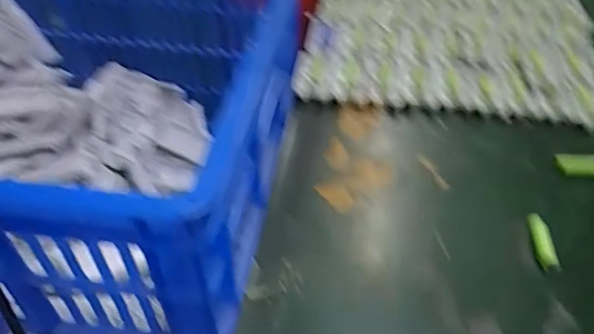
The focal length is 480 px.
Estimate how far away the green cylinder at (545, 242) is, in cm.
45.1
